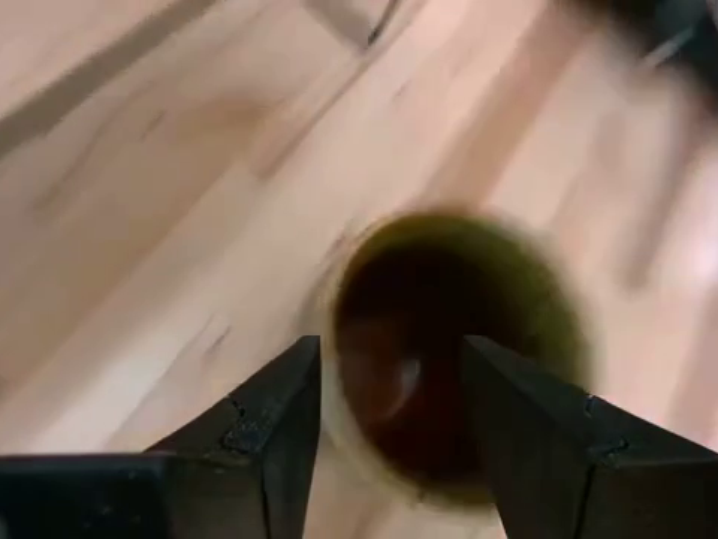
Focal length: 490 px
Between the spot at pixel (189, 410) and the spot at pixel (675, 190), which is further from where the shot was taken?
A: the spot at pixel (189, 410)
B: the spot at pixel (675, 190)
B
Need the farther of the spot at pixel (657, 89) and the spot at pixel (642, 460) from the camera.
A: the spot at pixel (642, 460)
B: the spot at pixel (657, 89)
B
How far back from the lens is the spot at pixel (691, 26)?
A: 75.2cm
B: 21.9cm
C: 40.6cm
C
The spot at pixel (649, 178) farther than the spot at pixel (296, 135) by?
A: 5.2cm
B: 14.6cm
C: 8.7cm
C
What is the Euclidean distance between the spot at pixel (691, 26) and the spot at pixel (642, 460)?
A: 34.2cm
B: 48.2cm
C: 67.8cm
B
